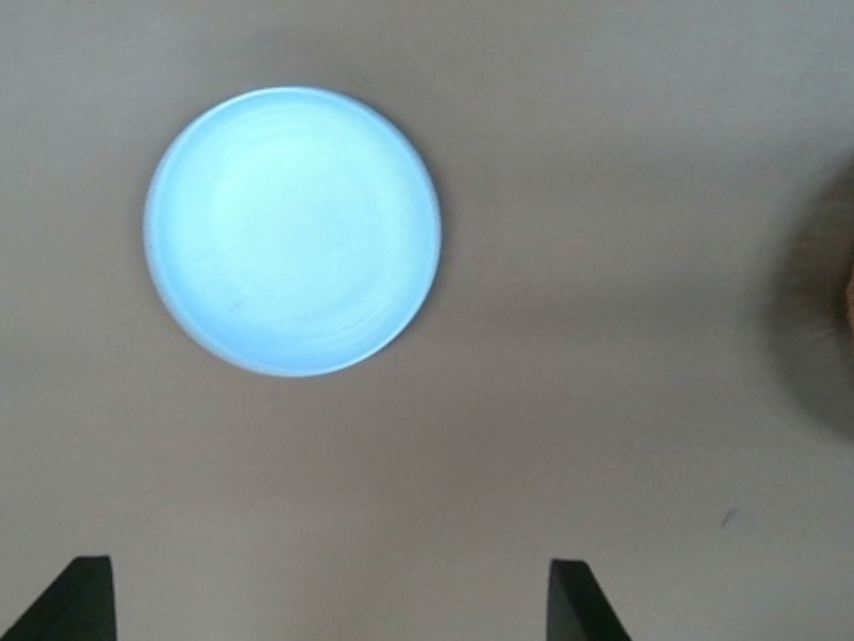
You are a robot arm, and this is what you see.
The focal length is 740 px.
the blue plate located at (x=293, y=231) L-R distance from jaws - Left: 5.0 centimetres.
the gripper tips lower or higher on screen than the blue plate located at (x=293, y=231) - Lower.
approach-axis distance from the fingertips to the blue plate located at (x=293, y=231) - 37.2 centimetres.
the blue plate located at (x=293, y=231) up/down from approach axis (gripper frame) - Up: 9.6 centimetres.
